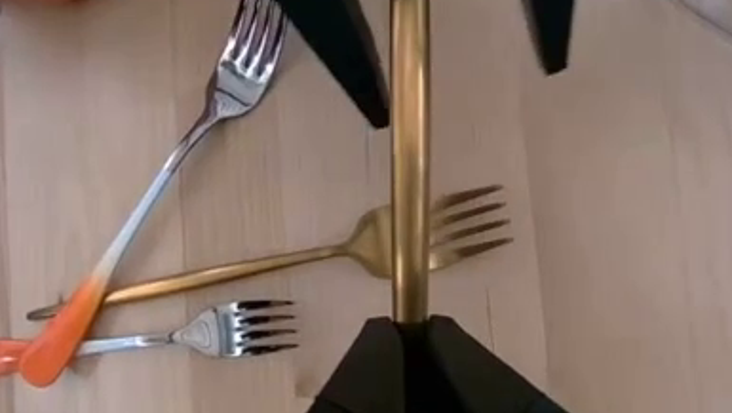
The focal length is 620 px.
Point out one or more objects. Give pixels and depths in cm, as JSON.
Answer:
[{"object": "gold fork", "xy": [404, 122], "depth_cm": 10.3}]

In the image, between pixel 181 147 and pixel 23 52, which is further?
pixel 23 52

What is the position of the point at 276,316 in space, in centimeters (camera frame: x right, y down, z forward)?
(-3.5, 4.3, 23.8)

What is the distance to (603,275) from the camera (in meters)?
0.211

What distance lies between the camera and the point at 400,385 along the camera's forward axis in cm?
7.6

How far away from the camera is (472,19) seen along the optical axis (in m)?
0.235

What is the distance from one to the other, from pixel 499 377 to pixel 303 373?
0.546ft

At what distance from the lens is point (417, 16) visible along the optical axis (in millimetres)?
104

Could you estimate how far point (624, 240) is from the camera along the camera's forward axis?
211mm

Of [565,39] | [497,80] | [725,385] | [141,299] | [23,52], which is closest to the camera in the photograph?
[565,39]

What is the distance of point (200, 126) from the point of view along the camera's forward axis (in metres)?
0.257

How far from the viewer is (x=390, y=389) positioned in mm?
75

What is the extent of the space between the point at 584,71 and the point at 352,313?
0.120 metres

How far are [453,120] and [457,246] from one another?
0.047m

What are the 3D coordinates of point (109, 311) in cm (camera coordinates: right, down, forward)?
(-11.2, 4.5, 26.1)

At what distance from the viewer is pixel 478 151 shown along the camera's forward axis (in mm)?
228

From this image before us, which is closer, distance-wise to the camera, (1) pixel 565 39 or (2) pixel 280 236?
(1) pixel 565 39

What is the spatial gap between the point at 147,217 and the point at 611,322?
18.8 centimetres
